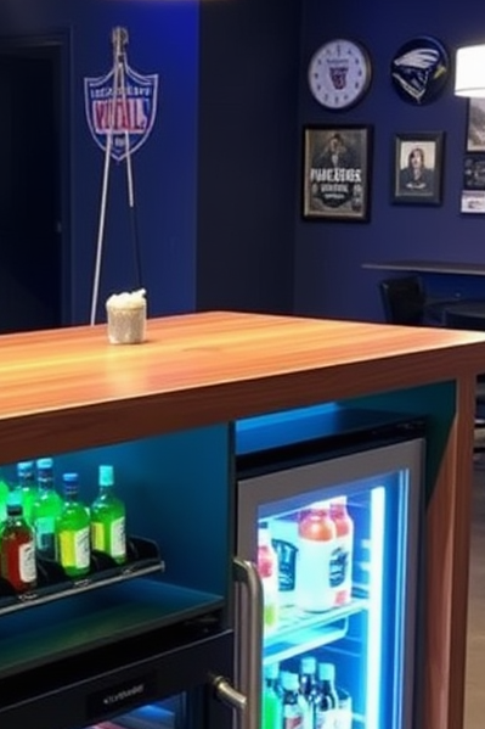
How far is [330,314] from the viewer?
9.31m

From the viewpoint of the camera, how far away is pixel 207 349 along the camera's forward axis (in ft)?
9.26

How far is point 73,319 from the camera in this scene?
9090 millimetres

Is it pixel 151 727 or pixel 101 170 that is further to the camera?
pixel 101 170

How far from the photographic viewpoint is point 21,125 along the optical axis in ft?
31.9

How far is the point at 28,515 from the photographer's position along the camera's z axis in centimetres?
246

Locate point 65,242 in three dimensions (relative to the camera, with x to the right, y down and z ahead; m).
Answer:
(-1.08, -0.74, 8.95)

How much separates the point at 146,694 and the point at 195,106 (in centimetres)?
640

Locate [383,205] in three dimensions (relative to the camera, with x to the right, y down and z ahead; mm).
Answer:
(840, -955, 9048)

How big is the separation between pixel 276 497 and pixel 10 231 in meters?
7.42

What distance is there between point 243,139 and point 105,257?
1072 mm

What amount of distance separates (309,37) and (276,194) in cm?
99

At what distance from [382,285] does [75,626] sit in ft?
17.5

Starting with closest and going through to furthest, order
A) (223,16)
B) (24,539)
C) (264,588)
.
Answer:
(24,539)
(264,588)
(223,16)

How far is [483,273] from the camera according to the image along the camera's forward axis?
27.1 ft

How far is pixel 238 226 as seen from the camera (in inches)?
348

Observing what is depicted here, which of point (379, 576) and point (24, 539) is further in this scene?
point (379, 576)

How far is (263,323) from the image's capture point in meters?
3.35

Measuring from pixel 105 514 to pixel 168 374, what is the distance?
10.2 inches

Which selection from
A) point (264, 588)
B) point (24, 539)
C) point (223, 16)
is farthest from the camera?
point (223, 16)

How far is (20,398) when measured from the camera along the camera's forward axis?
2193mm

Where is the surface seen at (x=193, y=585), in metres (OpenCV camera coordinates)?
(-0.08, 0.38, 2.54)
